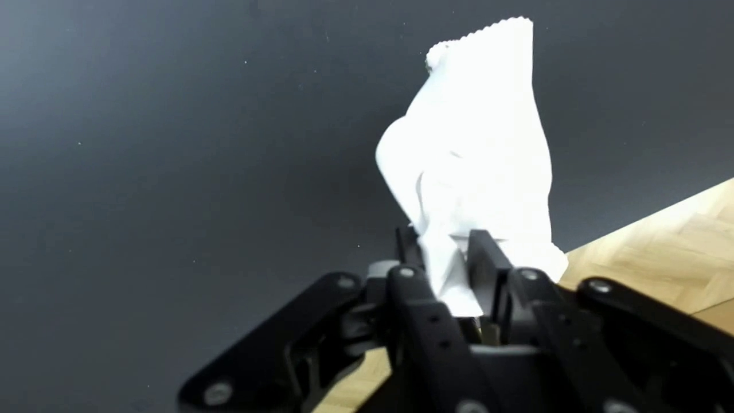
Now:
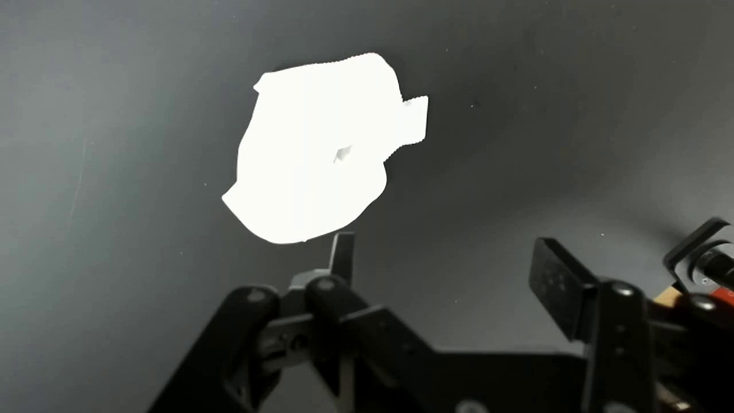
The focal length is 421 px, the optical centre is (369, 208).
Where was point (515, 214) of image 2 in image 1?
[271, 195]
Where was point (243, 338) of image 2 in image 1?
on the gripper
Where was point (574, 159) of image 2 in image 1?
[340, 161]
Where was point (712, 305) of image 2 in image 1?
on the gripper
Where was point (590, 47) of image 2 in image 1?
[373, 56]
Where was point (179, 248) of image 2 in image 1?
out of view
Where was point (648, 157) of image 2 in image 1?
hidden
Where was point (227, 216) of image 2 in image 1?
out of view
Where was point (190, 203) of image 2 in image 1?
out of view
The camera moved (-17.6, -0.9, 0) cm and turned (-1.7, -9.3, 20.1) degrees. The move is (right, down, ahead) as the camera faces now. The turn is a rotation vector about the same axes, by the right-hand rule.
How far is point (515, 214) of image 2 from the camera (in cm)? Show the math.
Match in image 1: (271, 195)
Lens distortion: small
Corrected for the turn = (271, 195) rotated by (1.7, 9.3, -20.1) degrees = (339, 205)
Disparity in x = 339 − 515 = -176 px
Pixels from centre = 339 − 369 = -30 px
Depth = (focal length × move right − pixels from centre × move ahead) / disparity = (421 × (-17.6) − (-30) × 0) / (-176) = (-7409.6 − 0) / (-176) = -7409.6 / (-176) = 42.1 cm
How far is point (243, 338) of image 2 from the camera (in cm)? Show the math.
Match in image 1: it moves with the camera, so can't triangulate
Depth ≈ 9.6 cm
